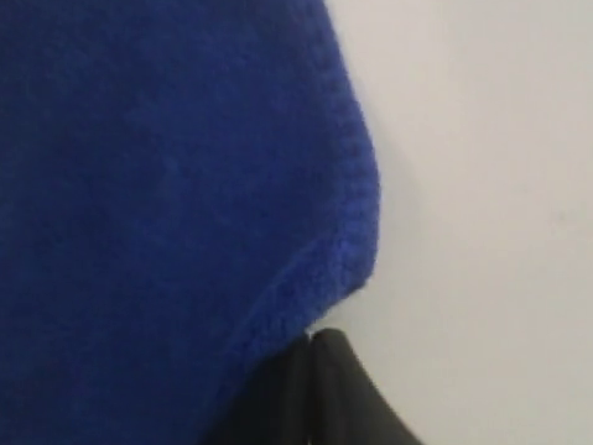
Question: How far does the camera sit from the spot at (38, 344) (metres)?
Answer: 0.124 metres

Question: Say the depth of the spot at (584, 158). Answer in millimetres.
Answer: 125 millimetres

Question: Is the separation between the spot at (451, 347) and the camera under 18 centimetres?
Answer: yes

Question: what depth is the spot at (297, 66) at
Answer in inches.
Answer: 4.5 inches

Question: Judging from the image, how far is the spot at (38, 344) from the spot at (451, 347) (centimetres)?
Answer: 8.5 centimetres

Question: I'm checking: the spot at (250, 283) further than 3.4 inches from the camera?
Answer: yes

